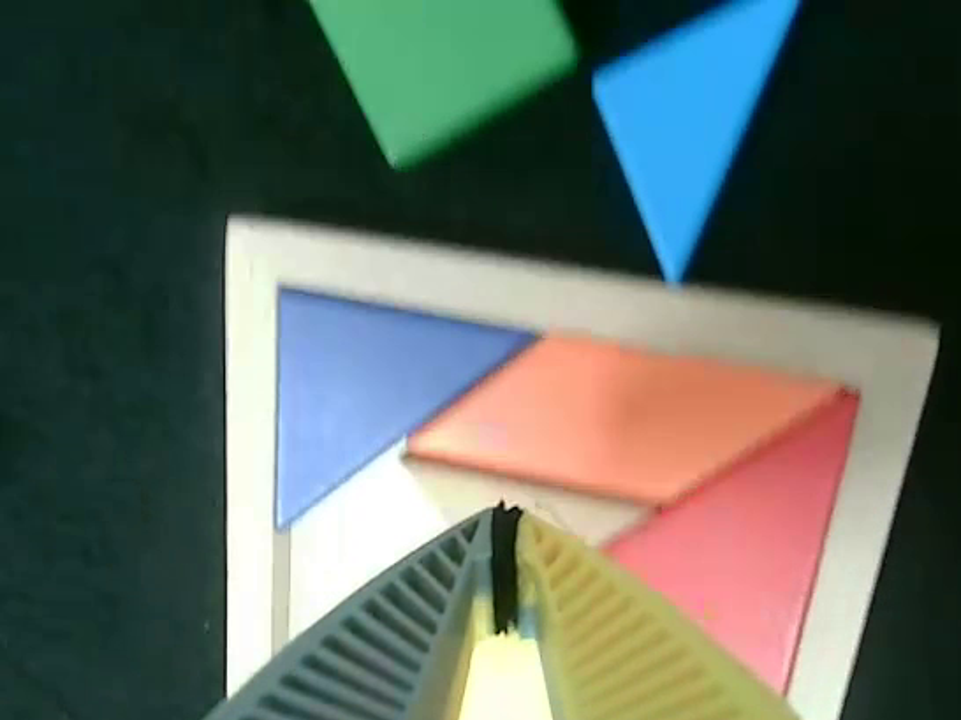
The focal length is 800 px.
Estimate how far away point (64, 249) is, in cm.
15.9
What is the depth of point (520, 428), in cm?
14.2
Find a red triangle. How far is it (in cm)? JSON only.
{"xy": [733, 553], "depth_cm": 14.1}
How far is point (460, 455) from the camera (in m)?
0.146
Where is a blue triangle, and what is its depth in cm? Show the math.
Location: (678, 97)
Edge pixels: (593, 81), (739, 143)
Size in pixels = √((739 − 593)² + (143 − 81)²) = 159 px
True size ≈ 2.5 cm
Distance = focal length × true size / size in pixels = 800 × 2.5 / 159 = 12.6 cm
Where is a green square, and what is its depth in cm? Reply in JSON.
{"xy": [432, 66], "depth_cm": 12.6}
